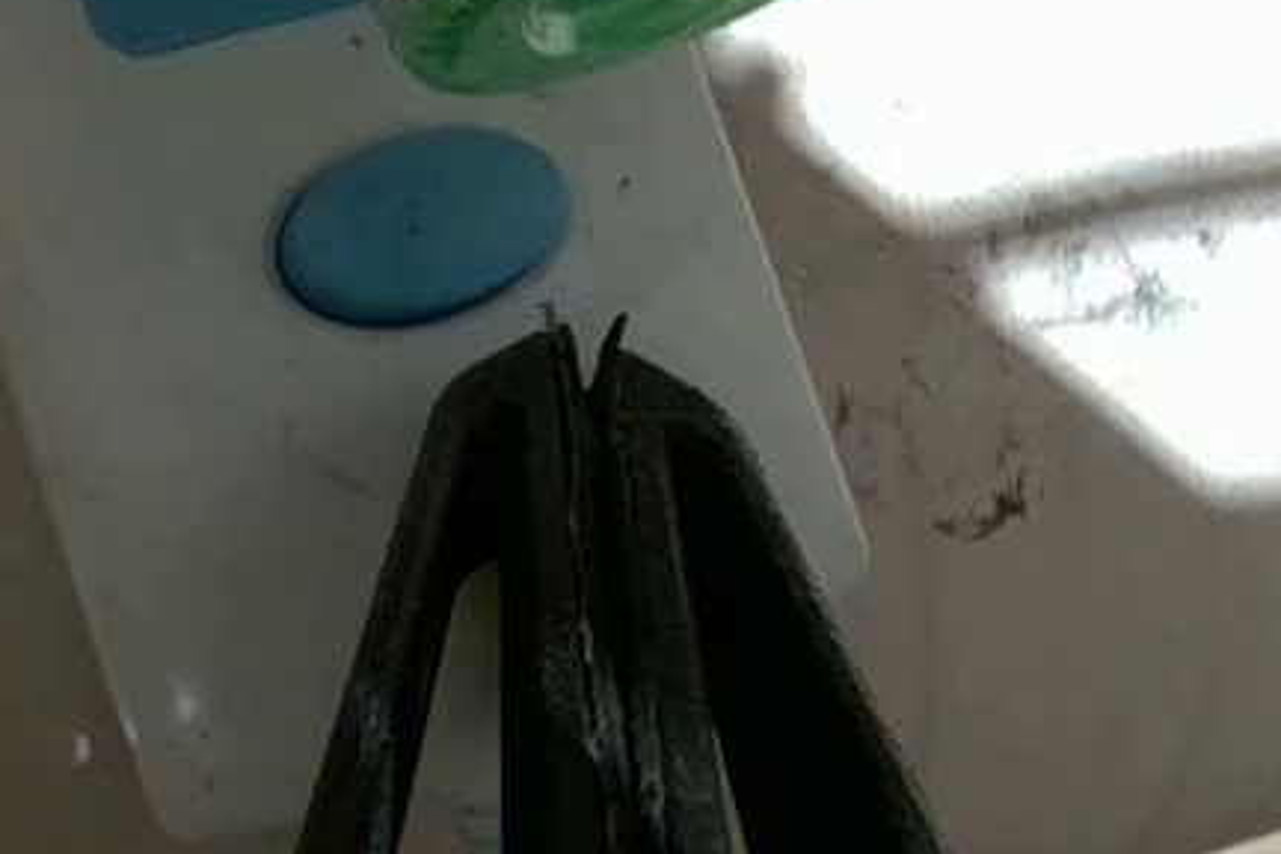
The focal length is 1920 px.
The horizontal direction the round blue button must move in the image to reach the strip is left.
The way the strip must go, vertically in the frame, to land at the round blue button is up.
